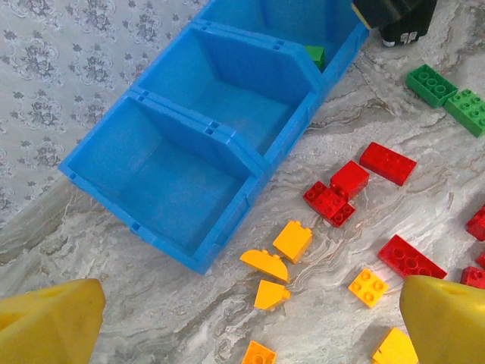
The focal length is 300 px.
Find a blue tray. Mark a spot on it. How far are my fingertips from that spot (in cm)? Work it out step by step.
Where the fingertips would meet: pixel (250, 294), depth ~ 9.3 cm
Blue tray: pixel (180, 157), depth ~ 50.1 cm
Ahead = object depth - fingertip depth = 50.1 - 9.3 = 40.8 cm
Right of the fingertips ~ -11.1 cm
Down from the fingertips ~ -7.7 cm
Distance = sqrt(ahead**2 + right**2 + down**2) = sqrt(40.8**2 + (-11.1)**2 + (-7.7)**2) = 43.0 cm
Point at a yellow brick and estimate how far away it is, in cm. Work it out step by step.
Location: (367, 287)
Opposite edges: (359, 298), (377, 277)
Size in the image = sqrt((377 - 359)**2 + (298 - 277)**2) = 28 px
Physical size ~ 3.1 cm
Depth = focal length * physical size / size in the image = 300 * 3.1 / 28 = 33.2 cm
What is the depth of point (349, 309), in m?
0.344
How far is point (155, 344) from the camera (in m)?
0.383
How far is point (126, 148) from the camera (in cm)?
47.2
